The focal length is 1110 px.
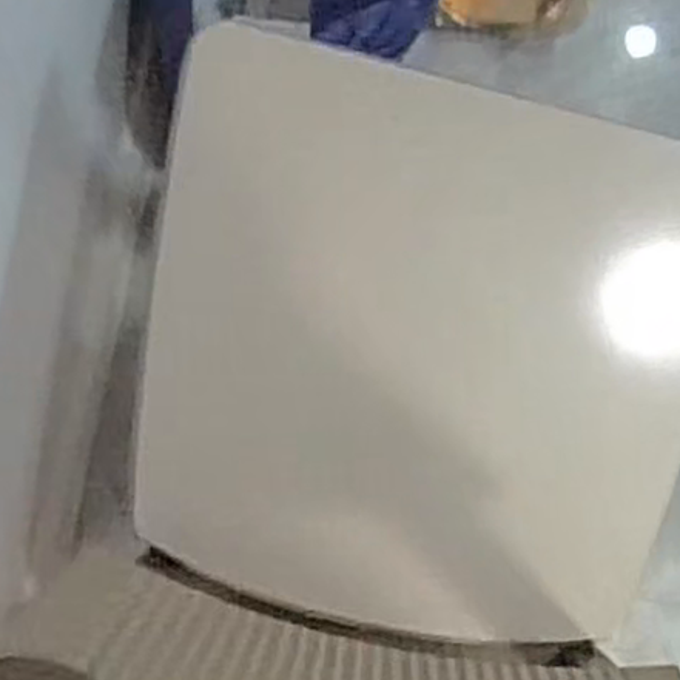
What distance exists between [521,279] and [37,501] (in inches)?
19.24

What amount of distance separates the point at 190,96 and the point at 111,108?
31.7cm

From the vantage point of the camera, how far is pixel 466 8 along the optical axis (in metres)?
1.138

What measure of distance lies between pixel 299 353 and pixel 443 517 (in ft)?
0.487

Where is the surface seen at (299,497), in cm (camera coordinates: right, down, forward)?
(-2.7, 10.7, 74.9)

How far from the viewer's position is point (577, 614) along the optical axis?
2.430 ft

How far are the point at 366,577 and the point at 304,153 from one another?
0.288 metres

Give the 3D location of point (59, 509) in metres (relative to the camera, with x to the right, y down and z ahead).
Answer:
(-0.258, 0.159, 1.053)

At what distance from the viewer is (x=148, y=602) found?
0.604 meters

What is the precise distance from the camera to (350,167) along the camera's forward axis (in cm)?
76.4

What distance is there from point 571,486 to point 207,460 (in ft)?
0.813

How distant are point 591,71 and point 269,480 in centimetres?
67.7

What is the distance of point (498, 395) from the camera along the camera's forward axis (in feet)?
2.495

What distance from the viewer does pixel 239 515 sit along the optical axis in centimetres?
73.9

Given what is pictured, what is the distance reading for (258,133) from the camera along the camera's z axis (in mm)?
754

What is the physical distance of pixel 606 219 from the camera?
75.9 centimetres

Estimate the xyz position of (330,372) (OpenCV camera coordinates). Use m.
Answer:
(-0.005, 0.023, 0.761)

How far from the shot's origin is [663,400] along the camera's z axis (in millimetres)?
747
